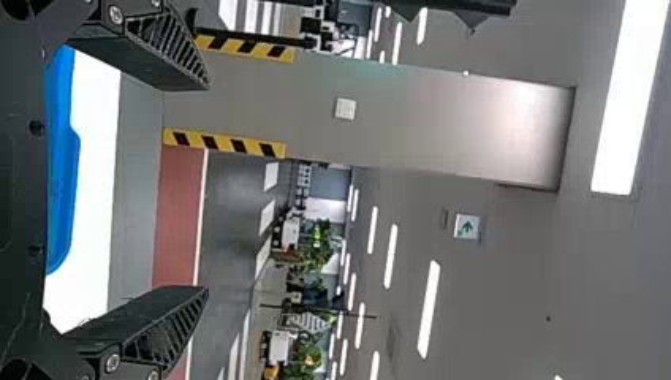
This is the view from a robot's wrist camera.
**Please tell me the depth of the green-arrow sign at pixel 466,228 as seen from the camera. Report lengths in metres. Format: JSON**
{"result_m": 3.31}

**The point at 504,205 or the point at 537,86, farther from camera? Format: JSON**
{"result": "point at 504,205"}

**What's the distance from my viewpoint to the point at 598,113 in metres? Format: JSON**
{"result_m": 2.07}

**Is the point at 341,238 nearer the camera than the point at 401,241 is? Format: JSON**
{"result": false}

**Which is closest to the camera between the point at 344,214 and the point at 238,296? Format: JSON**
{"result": "point at 238,296"}

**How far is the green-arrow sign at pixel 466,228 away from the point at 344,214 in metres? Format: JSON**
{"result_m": 7.94}

